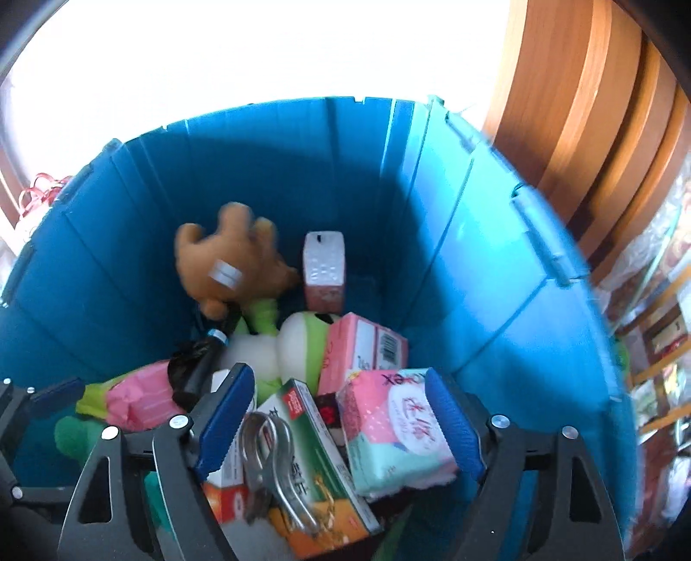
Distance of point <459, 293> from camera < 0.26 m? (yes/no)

Yes

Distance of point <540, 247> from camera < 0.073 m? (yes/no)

No

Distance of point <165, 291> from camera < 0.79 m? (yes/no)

Yes

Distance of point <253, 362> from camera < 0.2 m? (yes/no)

No

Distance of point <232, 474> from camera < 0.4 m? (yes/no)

Yes

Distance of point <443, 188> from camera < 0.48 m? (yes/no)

Yes

